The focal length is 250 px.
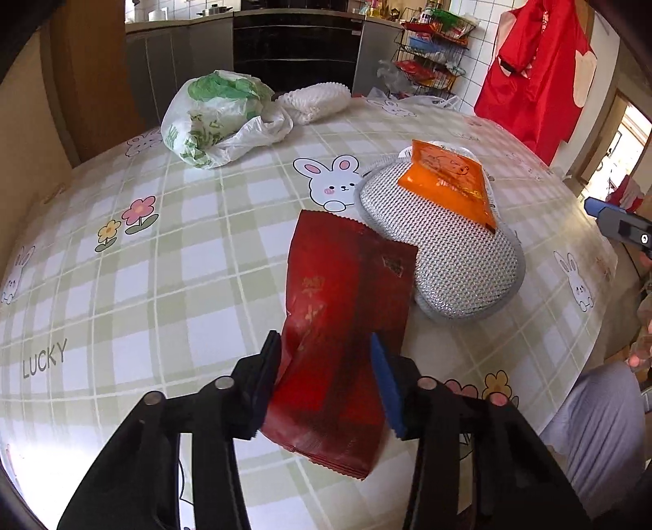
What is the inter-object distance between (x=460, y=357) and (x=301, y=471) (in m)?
0.125

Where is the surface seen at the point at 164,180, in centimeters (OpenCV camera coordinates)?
(-17.8, -10.1, 22.5)

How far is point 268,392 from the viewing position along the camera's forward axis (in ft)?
0.287

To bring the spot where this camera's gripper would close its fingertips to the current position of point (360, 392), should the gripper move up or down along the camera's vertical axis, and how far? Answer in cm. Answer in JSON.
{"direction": "down", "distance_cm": 2.2}

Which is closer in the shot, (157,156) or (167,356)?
(167,356)

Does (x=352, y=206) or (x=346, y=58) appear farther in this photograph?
(x=346, y=58)

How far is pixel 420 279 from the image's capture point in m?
0.164

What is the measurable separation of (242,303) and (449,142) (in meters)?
0.410

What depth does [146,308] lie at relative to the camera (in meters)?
0.145

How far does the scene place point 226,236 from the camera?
0.187m

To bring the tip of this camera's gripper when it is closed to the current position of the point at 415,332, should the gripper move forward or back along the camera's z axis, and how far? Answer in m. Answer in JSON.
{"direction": "forward", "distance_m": 0.026}

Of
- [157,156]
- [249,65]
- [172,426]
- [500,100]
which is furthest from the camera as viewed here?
[249,65]

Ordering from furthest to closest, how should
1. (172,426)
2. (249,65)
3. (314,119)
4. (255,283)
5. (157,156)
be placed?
(249,65), (314,119), (157,156), (255,283), (172,426)

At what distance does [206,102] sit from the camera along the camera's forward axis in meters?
0.219

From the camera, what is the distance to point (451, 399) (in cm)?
6.6

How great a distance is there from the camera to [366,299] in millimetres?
127

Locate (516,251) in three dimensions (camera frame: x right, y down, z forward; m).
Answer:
(0.151, -0.015, 0.154)

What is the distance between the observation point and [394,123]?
35.9cm

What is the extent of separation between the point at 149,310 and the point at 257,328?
83mm

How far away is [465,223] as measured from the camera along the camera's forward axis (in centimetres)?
16.6

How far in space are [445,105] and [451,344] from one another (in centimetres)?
142.9

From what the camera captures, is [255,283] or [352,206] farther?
[352,206]

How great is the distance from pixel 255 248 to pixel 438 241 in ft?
0.444

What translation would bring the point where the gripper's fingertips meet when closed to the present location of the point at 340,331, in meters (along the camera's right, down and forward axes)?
(0.008, -0.007, -0.015)

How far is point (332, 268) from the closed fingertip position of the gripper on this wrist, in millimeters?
36

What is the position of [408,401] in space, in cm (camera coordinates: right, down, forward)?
(2.7, 4.2, 7.1)

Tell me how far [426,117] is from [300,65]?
1.585m
